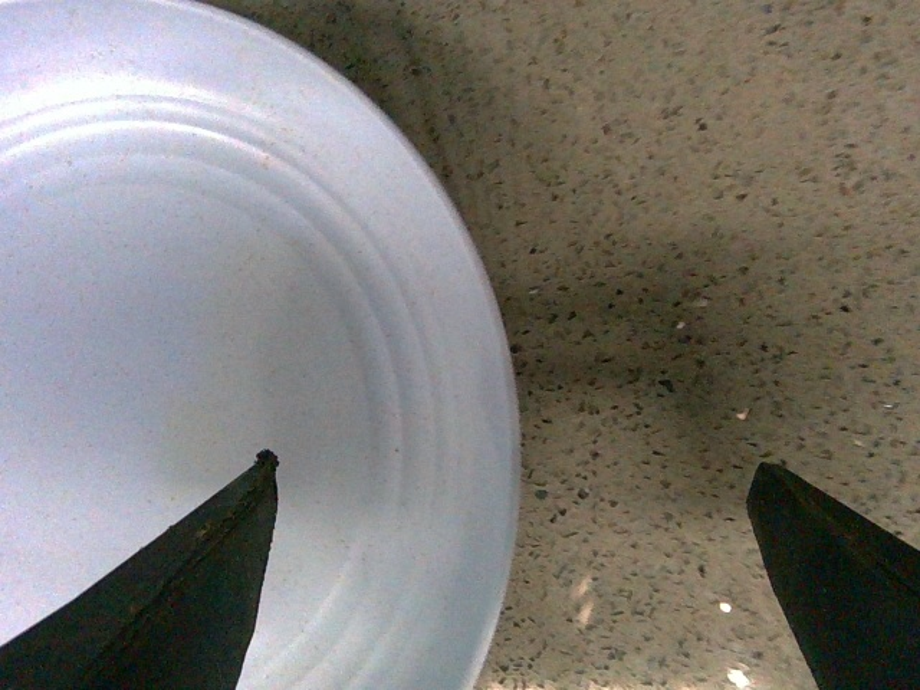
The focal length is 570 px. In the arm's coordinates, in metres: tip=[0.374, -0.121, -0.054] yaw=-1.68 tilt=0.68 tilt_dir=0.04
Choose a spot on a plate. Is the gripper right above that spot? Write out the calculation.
Plate: pixel (240, 273)
Spot straight below the gripper: (508, 473)
Gap right in the image ≈ -0.068 m
Gap up in the image ≈ 0.047 m
Image right, in the arm's axes = (cos(yaw), sin(yaw)) = (cos(-1.68), sin(-1.68)) = (-0.109, -0.994)
Image up, in the arm's axes = (-sin(yaw), cos(yaw)) = (0.994, -0.109)
Move = gap right × image right + gap up × image up = -0.068 × (-0.109, -0.994) + 0.047 × (0.994, -0.109) = (0.054, 0.062) m
New position = tip + move = (0.374, -0.121) + (0.054, 0.062) = (0.428, -0.059) m
Length of the move = √(0.054² + 0.062²) = 0.082 m
Lined up (within 0.02 m)? 0.082 ≥ 0.02, so no
